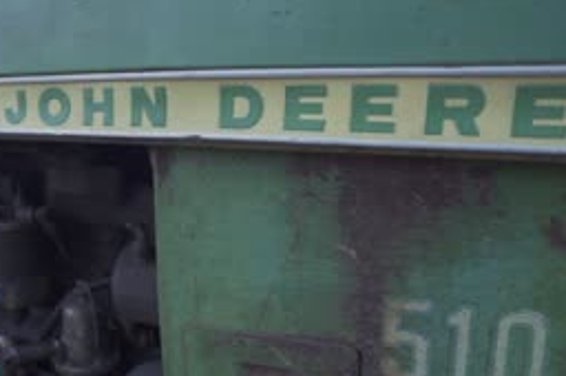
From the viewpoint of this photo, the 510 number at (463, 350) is 117 cm away.
